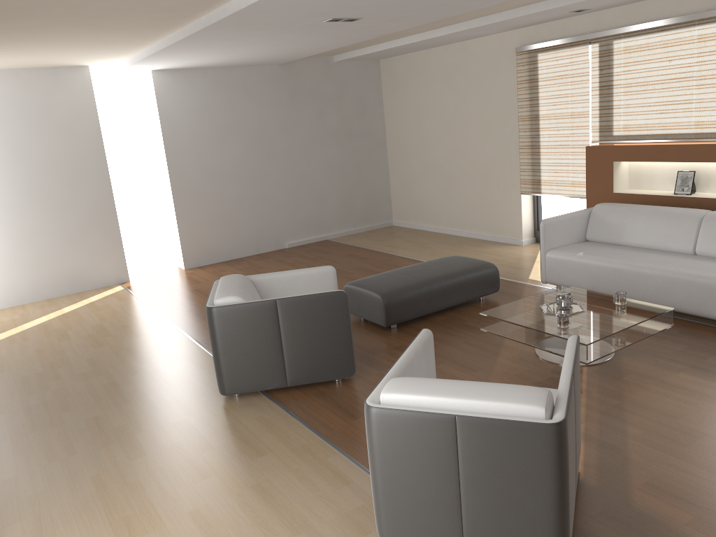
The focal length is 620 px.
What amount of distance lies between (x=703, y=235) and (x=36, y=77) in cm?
689

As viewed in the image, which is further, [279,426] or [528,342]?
[528,342]

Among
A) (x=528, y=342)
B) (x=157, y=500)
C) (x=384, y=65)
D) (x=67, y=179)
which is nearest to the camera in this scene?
(x=157, y=500)

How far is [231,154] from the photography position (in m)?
8.23

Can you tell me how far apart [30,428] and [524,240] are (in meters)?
5.70

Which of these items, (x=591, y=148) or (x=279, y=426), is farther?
(x=591, y=148)

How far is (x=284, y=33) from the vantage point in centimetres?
557

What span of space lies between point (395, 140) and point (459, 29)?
281 centimetres

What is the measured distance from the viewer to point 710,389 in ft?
11.8

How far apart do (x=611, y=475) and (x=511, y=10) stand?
469 centimetres

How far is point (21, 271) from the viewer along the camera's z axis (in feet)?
23.3

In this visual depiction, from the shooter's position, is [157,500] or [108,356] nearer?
[157,500]

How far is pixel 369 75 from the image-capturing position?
9209 mm

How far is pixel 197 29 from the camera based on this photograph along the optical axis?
4931 mm

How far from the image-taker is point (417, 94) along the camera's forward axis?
28.5 ft

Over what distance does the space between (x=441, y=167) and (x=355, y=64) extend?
2.03 meters

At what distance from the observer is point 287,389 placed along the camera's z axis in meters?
4.18

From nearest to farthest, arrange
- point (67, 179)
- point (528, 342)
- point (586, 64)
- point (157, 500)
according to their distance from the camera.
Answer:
point (157, 500), point (528, 342), point (586, 64), point (67, 179)

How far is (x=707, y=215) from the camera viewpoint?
5.04 m

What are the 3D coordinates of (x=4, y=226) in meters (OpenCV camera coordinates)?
(-3.95, -0.47, 6.93)

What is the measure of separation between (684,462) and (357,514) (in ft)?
5.15

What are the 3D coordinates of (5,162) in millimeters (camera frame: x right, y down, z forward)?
(-3890, -1170, 6851)

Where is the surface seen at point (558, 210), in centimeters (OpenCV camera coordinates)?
(238, -69, 738)
